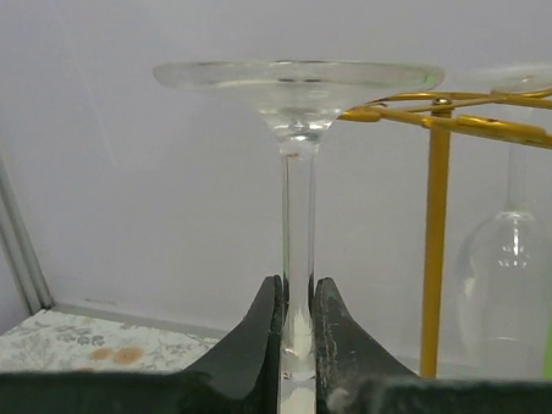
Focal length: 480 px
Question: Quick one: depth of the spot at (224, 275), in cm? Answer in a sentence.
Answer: The camera is 64.7 centimeters from the spot at (224, 275).

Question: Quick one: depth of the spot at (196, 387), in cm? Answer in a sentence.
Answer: The camera is 4.1 centimeters from the spot at (196, 387).

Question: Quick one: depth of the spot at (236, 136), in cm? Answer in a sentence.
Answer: The camera is 55.9 centimeters from the spot at (236, 136).

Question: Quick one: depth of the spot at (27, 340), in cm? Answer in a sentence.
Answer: The camera is 69.9 centimeters from the spot at (27, 340).

